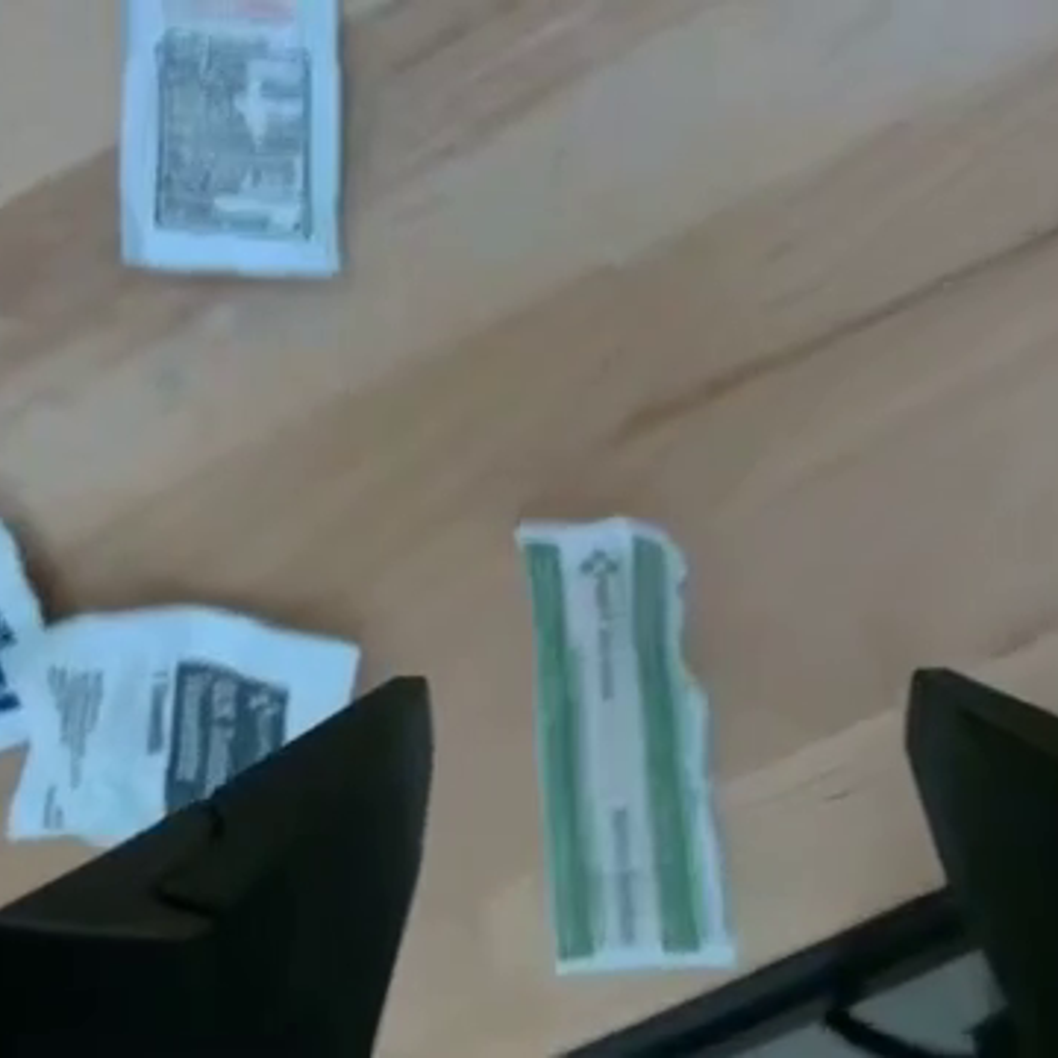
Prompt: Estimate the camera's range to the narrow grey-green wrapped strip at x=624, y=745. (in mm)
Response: 165 millimeters.

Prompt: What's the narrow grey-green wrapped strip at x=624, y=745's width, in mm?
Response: 30 millimeters.

